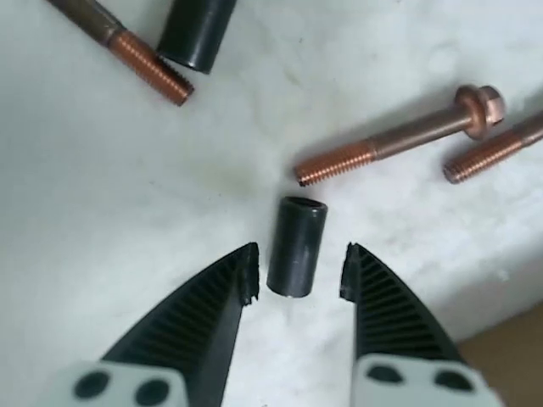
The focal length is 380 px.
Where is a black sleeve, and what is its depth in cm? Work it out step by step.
Location: (298, 223)
Edges: (285, 296), (305, 197)
Apparent span = sqrt((305 - 285)^2 + (296 - 197)^2) = 101 px
Physical span ≈ 3.9 cm
Depth = focal length * physical span / apparent span = 380 * 3.9 / 101 = 14.7 cm
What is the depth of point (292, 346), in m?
0.166
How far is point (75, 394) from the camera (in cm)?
6.9
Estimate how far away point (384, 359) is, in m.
0.078
